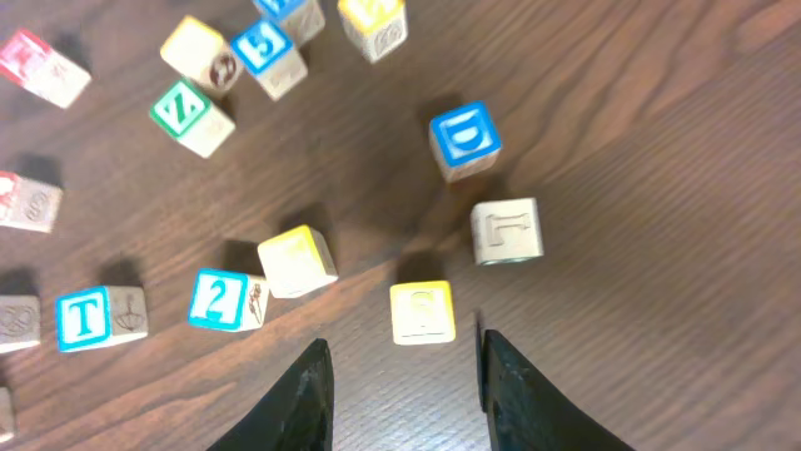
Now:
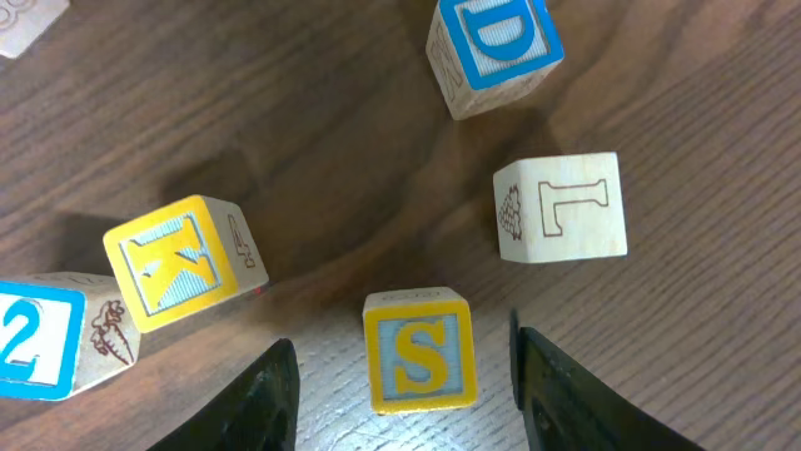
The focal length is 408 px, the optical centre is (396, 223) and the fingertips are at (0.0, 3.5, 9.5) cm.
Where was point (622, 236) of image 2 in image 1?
[539, 244]
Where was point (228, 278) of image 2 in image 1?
[317, 276]
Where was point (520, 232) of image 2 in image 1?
[479, 244]
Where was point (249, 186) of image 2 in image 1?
[328, 223]
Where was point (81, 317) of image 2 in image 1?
[246, 288]
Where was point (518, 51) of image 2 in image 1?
[475, 145]
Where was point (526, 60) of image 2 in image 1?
[479, 150]
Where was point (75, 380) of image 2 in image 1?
[241, 322]
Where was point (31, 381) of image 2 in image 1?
[220, 322]
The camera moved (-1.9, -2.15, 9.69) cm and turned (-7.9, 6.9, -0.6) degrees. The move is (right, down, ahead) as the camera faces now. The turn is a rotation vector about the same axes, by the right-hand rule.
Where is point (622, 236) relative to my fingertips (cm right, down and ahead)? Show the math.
Same point in image 1: (539, 244)
Lens distortion: small
With the camera's turn undone = (539, 244) rotated by (7.9, -6.9, 0.6) degrees = (486, 189)
Shift in x = 486 - 622 = -136 px
Pixels from centre = 486 - 396 = 90 px
Depth = (focal length * move right - pixels from centre * move ahead) / shift = (408 * (-1.9) - 90 * 9.69) / (-136) = (-775.2 - 872.1) / (-136) = -1647.3 / (-136) = 12.1 cm
Right of the camera = (x - centre x) * depth / focal length = (622 - 396) * 12.1 / 408 = 6.7 cm
Down from the camera = (y - centre y) * depth / focal length = (236 - 223) * 12.1 / 408 = 0.4 cm
From the fingertips = (right, down, depth) - fingertips = (6.7, 0.4, 12.1) - (0.0, 3.5, 9.5) = (6.7, -3.1, 2.6) cm
Between the fingers? no
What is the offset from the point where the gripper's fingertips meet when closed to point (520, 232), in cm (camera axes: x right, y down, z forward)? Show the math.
Same point in image 1: (479, 244)
Lens distortion: small
With the camera's turn undone = (479, 244) rotated by (7.9, -6.9, 0.6) degrees = (429, 188)
Shift in x = 429 - 520 = -91 px
Pixels from centre = 429 - 396 = 33 px
Depth = (focal length * move right - pixels from centre * move ahead) / shift = (408 * (-1.9) - 33 * 9.69) / (-91) = (-775.2 - 319.77) / (-91) = -1094.97 / (-91) = 12.0 cm
Right of the camera = (x - centre x) * depth / focal length = (520 - 396) * 12.0 / 408 = 3.6 cm
Down from the camera = (y - centre y) * depth / focal length = (232 - 223) * 12.0 / 408 = 0.3 cm
From the fingertips = (right, down, depth) - fingertips = (3.6, 0.3, 12.0) - (0.0, 3.5, 9.5) = (3.6, -3.2, 2.5) cm
Between the fingers? no
